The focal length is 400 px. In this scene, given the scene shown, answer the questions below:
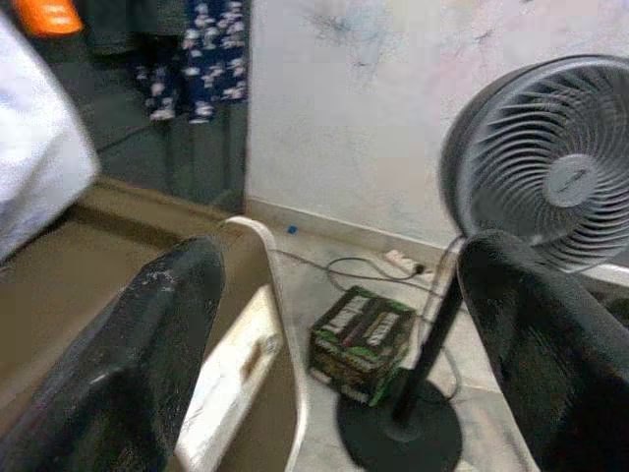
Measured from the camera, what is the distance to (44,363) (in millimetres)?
169

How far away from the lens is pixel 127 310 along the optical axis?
0.06 m

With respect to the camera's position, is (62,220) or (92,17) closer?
(62,220)

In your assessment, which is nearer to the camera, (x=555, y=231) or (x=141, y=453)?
(x=141, y=453)

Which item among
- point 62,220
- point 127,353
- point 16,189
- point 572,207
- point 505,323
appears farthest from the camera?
point 572,207

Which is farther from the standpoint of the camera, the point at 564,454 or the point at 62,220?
the point at 62,220

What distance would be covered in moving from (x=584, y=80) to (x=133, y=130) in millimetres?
765

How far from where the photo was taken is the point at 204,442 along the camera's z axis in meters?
0.20

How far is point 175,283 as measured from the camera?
7.0 cm

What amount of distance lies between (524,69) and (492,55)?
73.4cm

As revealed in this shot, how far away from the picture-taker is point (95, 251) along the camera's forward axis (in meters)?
0.24

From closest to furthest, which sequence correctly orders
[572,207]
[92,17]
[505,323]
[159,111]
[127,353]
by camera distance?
[127,353]
[505,323]
[572,207]
[92,17]
[159,111]

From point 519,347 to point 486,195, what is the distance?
17.28 inches

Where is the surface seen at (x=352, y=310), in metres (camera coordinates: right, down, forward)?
(0.087, 0.183, 0.982)

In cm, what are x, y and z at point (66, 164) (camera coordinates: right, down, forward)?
(-14.7, -4.2, 23.3)

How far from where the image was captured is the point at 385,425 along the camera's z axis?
88.2 cm

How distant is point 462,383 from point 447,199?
2.310 feet

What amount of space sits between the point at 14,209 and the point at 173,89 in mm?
685

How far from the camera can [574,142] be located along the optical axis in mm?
448

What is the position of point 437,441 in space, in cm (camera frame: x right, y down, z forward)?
(26.3, 44.7, 86.6)

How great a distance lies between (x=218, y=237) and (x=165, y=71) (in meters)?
0.68

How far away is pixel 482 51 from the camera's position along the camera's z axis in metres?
1.07

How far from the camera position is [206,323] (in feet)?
0.30
